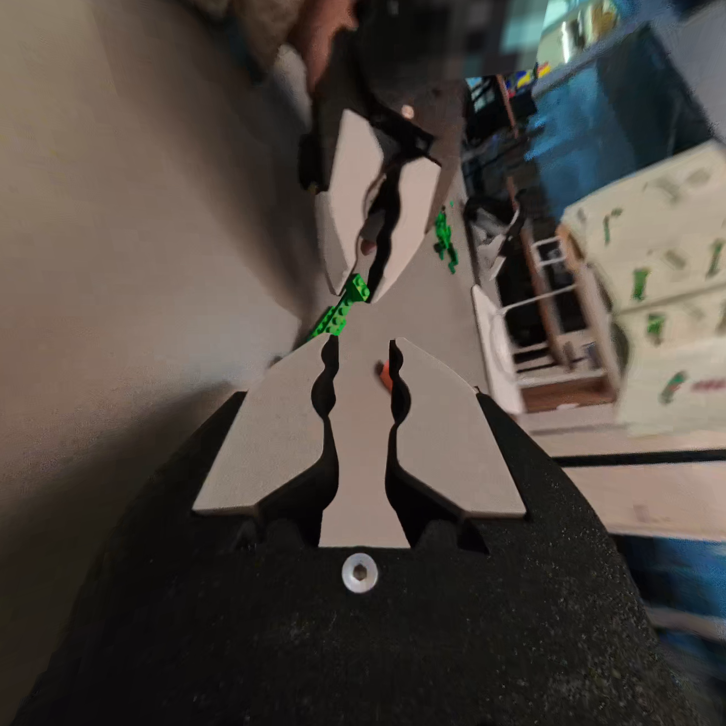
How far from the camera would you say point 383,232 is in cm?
19.3

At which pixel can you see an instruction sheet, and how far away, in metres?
[660,275], 0.405 metres

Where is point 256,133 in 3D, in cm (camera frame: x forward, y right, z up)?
(19.7, -6.9, 14.9)

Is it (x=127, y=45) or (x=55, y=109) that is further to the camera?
(x=127, y=45)

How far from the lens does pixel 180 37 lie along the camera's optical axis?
16.7 centimetres

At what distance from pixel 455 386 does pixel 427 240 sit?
0.37 metres

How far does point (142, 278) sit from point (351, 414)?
0.14m

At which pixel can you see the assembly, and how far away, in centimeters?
(338, 314), 20.6 centimeters

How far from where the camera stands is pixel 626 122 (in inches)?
151.28

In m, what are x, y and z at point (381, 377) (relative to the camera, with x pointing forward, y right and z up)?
(0.245, 0.015, -0.012)

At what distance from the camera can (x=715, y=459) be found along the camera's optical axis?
106.9cm

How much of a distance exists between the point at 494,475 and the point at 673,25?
20.695ft

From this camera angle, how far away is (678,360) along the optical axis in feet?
1.34

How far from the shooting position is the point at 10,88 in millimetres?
105

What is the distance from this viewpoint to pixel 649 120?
3699 mm

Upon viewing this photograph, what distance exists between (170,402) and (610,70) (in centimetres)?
643.9

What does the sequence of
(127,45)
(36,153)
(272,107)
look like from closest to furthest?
(36,153)
(127,45)
(272,107)

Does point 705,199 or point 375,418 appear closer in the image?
point 375,418

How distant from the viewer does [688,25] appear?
3.42 meters
